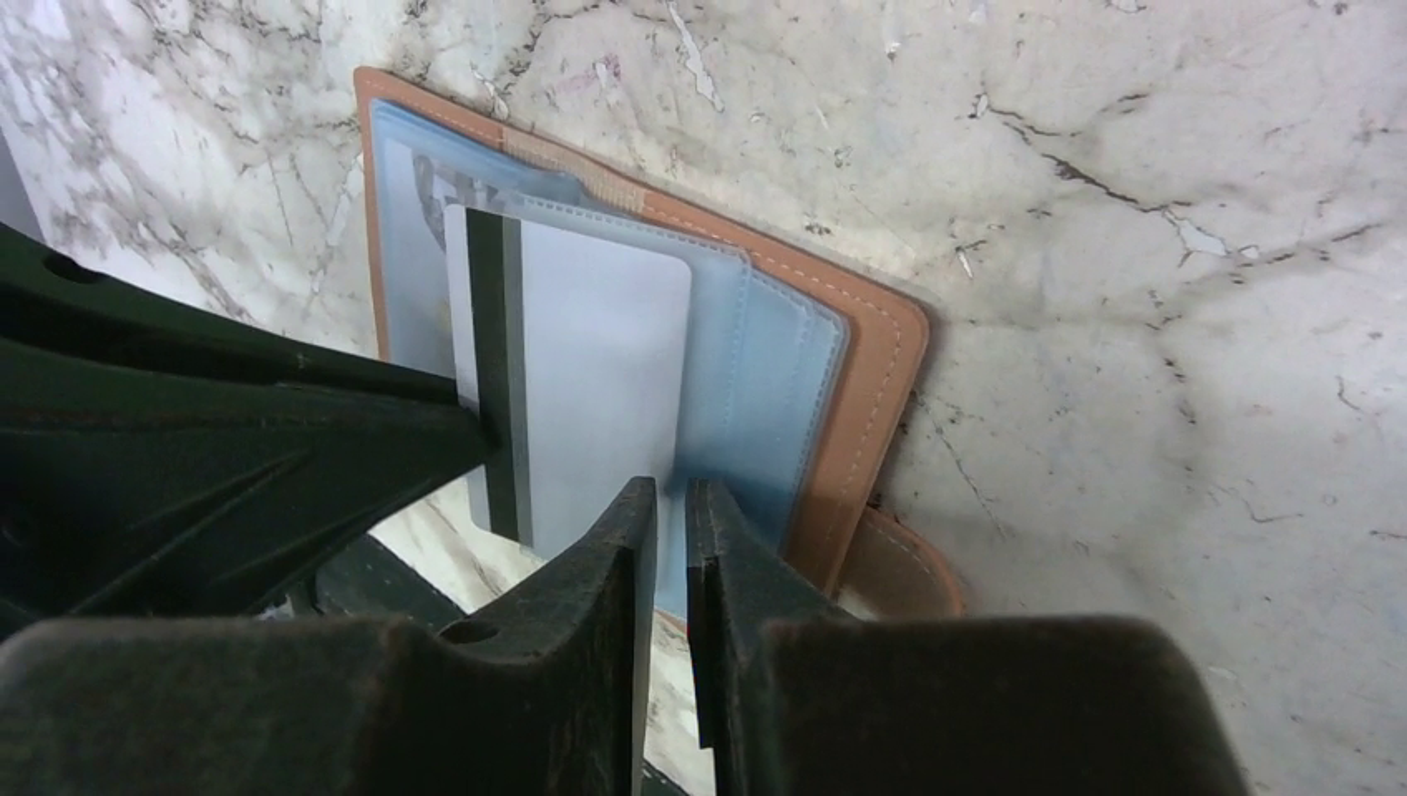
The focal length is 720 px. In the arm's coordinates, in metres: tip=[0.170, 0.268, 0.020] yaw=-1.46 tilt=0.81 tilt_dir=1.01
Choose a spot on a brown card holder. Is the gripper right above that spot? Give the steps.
Brown card holder: at (881, 314)
Going straight down, the gripper lands at: (709, 471)
Error right in the image ~ 0.038 m
Error up in the image ~ 0.043 m
Image right, in the arm's axes = (cos(yaw), sin(yaw)) = (cos(-1.46), sin(-1.46)) = (0.111, -0.994)
Image up, in the arm's axes = (-sin(yaw), cos(yaw)) = (0.994, 0.111)
Move = error right * image right + error up * image up = 0.038 * (0.111, -0.994) + 0.043 * (0.994, 0.111) = (0.047, -0.033) m
New position = tip + move = (0.170, 0.268) + (0.047, -0.033) = (0.217, 0.235) m
Length of the move = sqrt(0.047**2 + (-0.033)**2) = 0.057 m
Lined up (within 0.02 m)? 0.057 >= 0.02, so no
